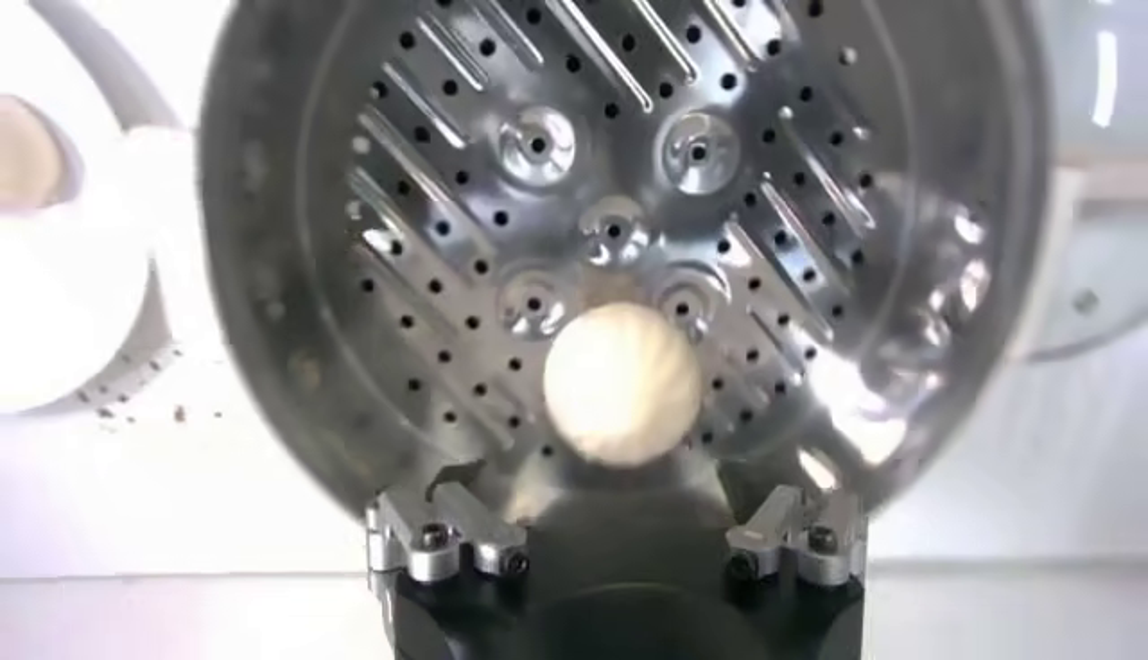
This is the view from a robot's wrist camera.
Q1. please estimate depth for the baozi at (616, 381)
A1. about 26.9 cm

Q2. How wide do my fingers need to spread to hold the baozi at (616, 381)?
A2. about 7.6 cm

